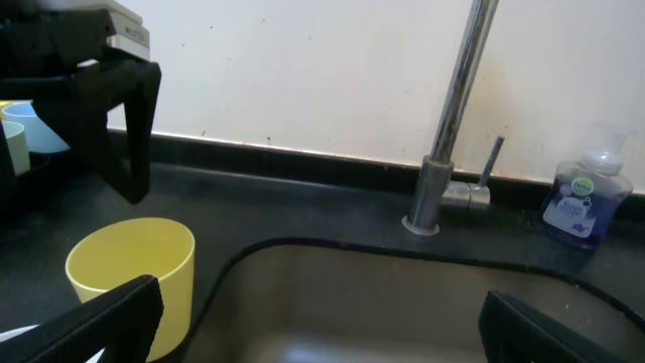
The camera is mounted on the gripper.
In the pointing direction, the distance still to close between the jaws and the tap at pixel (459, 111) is 291 mm.
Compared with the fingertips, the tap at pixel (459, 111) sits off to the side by 147 mm right.
